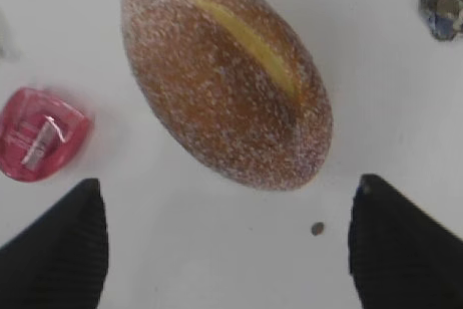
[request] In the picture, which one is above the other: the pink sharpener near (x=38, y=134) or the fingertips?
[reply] the pink sharpener near (x=38, y=134)
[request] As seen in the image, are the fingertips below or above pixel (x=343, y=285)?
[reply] above
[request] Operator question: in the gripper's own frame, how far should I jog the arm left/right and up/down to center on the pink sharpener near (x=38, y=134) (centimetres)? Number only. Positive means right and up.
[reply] -8.3, -3.9
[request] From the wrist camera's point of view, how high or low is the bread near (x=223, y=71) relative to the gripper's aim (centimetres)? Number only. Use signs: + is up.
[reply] 0.7
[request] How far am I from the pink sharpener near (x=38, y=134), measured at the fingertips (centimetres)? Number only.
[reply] 13.4
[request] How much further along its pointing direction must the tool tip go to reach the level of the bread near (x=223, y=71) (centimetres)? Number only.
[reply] 5.9
